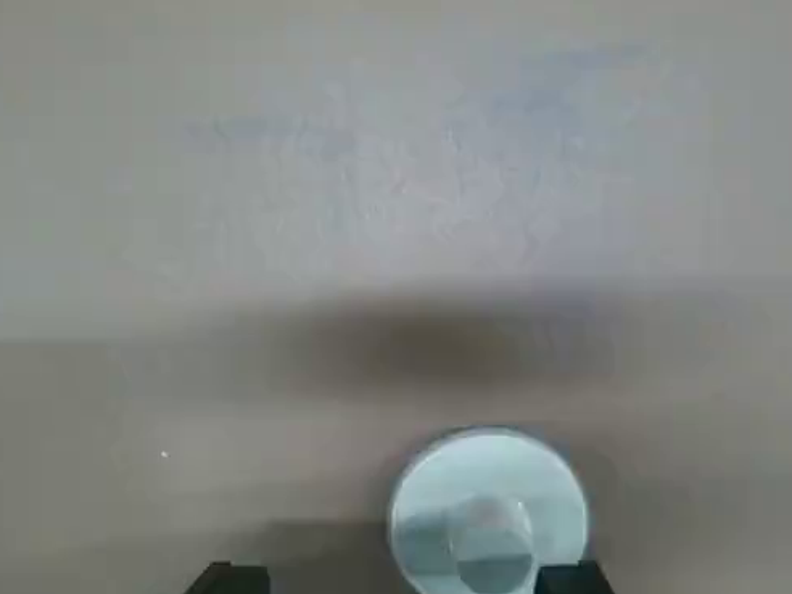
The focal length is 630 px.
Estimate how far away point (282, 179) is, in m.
0.177
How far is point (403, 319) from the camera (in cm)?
18.4
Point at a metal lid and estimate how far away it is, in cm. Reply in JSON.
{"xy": [490, 453], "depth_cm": 18.5}
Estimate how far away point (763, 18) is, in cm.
17.0
